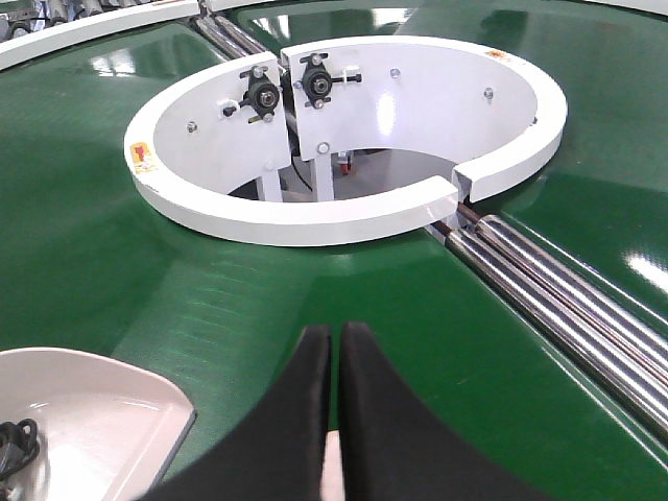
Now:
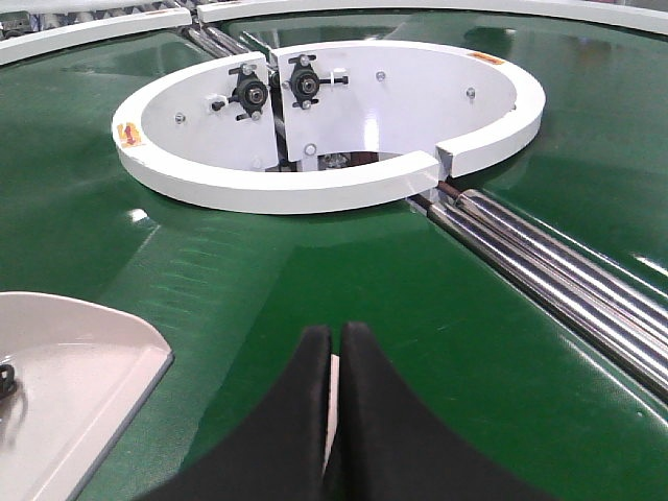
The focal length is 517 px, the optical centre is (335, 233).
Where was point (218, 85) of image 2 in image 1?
[229, 89]
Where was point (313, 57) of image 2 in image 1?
[325, 56]
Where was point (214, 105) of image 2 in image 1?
[225, 111]
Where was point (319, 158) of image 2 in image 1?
[332, 156]
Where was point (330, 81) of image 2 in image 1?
[343, 80]
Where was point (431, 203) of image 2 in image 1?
[450, 229]
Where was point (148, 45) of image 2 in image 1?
[156, 38]
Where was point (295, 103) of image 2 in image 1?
[308, 103]
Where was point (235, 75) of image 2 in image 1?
[246, 78]
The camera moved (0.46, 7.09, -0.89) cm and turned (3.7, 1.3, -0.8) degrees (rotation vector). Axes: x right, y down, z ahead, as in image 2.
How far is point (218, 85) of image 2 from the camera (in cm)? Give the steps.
Match in image 1: (229, 89)
Lens distortion: small
With the camera's turn undone = (229, 89) rotated by (-3.7, -1.3, 0.8) degrees = (220, 122)
Parallax in y = 122 − 85 = 37 px
Pixels from centre = 122 − 233 = -111 px
Depth = (focal length × move down − pixels from centre × move ahead) ÷ parallax = (517 × 7.09 − (-111) × (-0.89)) ÷ 37 = (3665.53 − 98.79) ÷ 37 = 3566.74 ÷ 37 = 96.4 cm
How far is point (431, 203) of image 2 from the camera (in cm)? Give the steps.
Match in image 1: (450, 229)
Lens distortion: small
With the camera's turn undone = (450, 229) rotated by (-3.7, -1.3, 0.8) degrees = (438, 264)
Parallax in y = 264 − 203 = 61 px
Pixels from centre = 264 − 233 = 31 px
Depth = (focal length × move down − pixels from centre × move ahead) ÷ parallax = (517 × 7.09 − 31 × (-0.89)) ÷ 61 = (3665.53 − (-27.59)) ÷ 61 = 3693.12 ÷ 61 = 60.5 cm
